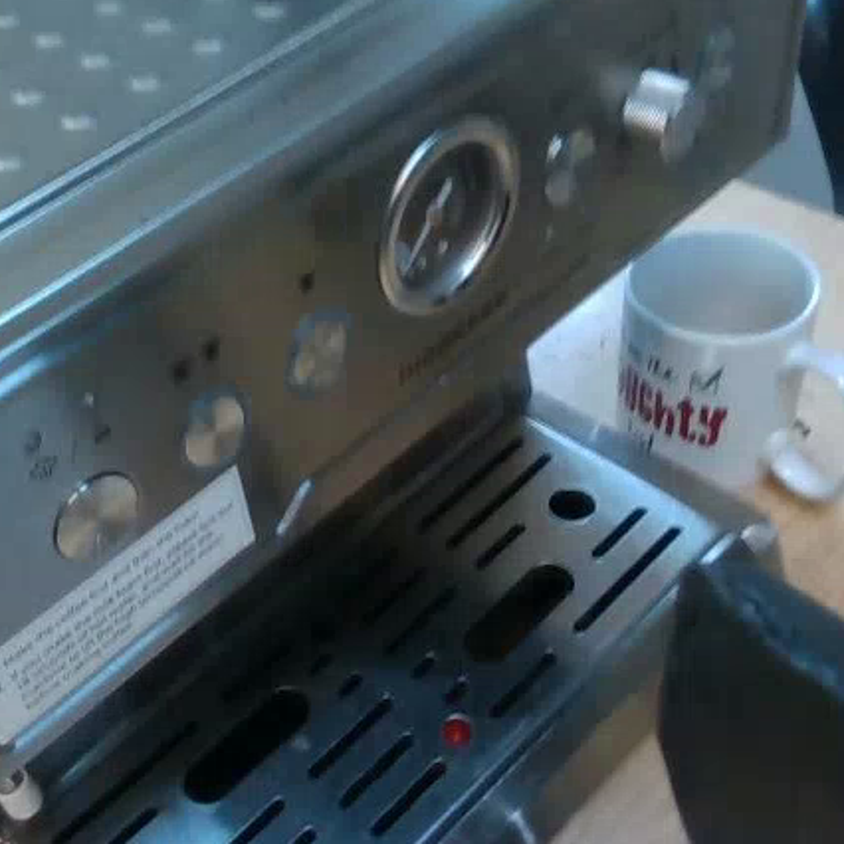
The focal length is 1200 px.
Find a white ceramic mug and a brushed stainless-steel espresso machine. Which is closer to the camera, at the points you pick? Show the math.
White ceramic mug: at (720, 353), depth ≈ 50.8 cm
Brushed stainless-steel espresso machine: at (96, 274), depth ≈ 20.9 cm
Depths: 20.9 < 50.8
Answer: brushed stainless-steel espresso machine
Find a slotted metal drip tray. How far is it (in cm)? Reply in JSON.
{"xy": [391, 694], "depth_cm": 45.0}
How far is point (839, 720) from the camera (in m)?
0.09
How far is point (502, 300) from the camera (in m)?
0.30
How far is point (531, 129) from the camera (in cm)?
28.0
